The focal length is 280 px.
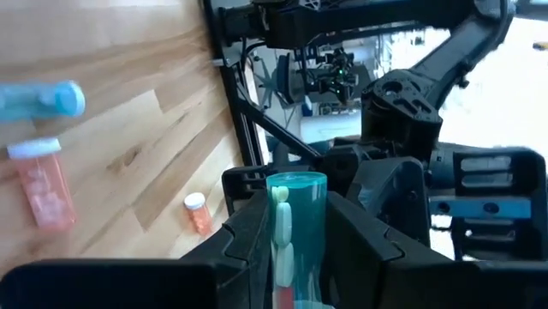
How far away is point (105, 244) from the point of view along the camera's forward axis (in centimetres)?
25.2

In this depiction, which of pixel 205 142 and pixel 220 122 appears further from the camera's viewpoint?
pixel 220 122

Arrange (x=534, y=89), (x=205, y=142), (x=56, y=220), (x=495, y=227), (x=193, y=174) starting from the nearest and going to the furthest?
(x=495, y=227), (x=56, y=220), (x=193, y=174), (x=205, y=142), (x=534, y=89)

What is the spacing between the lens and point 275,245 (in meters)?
0.092

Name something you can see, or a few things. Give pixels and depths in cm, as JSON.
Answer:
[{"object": "pale blue bottle", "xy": [38, 101], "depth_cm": 19.0}, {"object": "pink bottle", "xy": [42, 185], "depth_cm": 19.3}]

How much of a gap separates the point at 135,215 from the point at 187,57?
0.237 m

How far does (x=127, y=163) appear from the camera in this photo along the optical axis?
282mm

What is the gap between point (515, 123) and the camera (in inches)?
114.53

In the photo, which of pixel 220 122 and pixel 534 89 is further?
pixel 534 89

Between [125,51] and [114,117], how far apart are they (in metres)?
0.074

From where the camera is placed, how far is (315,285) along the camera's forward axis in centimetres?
9.6

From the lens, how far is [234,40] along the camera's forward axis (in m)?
0.495

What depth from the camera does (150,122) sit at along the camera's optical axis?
32.0 centimetres

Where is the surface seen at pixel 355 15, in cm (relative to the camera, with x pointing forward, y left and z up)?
(41.7, -12.1, 21.3)

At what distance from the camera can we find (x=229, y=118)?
0.546m

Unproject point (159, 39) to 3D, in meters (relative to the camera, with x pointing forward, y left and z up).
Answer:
(0.344, 0.145, 0.147)

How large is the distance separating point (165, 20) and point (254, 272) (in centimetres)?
38.6
